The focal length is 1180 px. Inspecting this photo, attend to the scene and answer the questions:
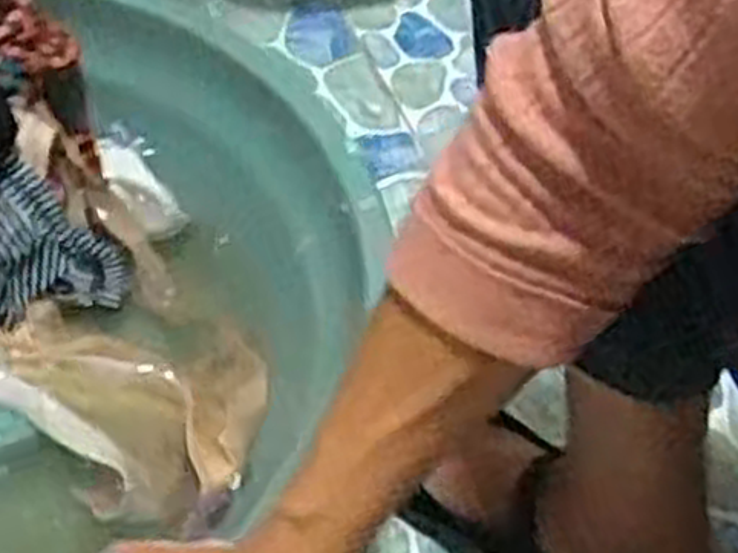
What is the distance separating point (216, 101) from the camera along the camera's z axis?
777 mm

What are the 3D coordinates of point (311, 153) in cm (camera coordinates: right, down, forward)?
(-3.7, -7.8, 74.5)

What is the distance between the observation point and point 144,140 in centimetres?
77.4

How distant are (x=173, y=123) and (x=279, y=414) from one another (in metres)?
0.212

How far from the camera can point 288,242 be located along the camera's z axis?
0.733 meters

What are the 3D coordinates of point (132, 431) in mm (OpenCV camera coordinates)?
(-134, 87, 657)

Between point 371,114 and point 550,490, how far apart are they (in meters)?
0.393

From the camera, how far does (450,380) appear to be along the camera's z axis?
0.424m

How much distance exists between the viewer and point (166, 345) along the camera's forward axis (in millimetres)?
729

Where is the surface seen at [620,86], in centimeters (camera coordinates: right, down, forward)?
(7.3, -5.6, 35.7)

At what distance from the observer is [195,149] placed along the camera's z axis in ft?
2.531

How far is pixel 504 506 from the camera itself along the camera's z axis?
2.332 feet

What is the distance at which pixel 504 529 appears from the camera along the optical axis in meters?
0.716

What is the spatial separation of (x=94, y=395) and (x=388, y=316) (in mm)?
283

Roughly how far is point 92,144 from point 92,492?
9.88 inches

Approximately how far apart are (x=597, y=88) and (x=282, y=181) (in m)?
0.402

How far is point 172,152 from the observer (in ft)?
2.534

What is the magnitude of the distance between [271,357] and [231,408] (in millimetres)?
40
